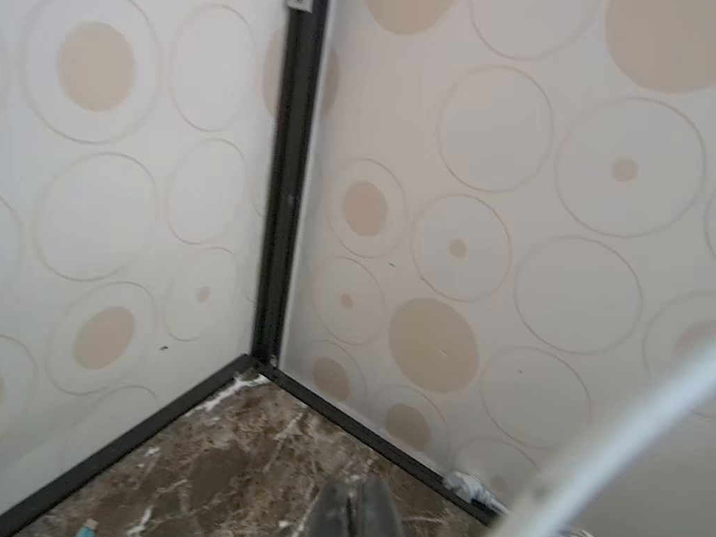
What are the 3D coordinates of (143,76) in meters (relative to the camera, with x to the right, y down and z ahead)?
(-0.169, -0.141, 0.358)

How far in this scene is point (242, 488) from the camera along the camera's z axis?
17.21 inches

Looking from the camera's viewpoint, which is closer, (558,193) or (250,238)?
(558,193)

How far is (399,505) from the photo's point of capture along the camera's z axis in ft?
1.50

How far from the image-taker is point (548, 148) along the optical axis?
0.40 meters

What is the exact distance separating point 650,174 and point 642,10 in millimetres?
114

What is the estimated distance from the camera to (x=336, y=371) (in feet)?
1.98

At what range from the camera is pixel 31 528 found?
375 millimetres

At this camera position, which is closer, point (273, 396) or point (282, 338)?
point (273, 396)

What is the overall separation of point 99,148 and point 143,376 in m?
0.23

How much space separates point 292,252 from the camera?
0.56 m

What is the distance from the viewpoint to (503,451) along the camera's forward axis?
1.683 ft

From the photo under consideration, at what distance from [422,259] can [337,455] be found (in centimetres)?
20.6

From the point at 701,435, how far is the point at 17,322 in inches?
21.98

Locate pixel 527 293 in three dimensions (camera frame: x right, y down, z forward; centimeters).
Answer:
(15.8, 2.1, 44.8)

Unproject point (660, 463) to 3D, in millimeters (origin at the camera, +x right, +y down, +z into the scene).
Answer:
(269, 162, 435)

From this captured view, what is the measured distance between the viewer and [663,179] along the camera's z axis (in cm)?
36.5

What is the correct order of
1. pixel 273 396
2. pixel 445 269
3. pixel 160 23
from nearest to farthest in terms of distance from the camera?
pixel 160 23 → pixel 445 269 → pixel 273 396

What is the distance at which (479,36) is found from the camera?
0.40m

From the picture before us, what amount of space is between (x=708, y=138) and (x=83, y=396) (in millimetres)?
551

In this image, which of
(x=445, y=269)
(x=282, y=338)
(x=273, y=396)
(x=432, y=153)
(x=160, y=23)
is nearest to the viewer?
(x=160, y=23)

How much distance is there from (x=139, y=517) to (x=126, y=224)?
0.745 feet

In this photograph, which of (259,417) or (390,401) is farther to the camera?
(390,401)
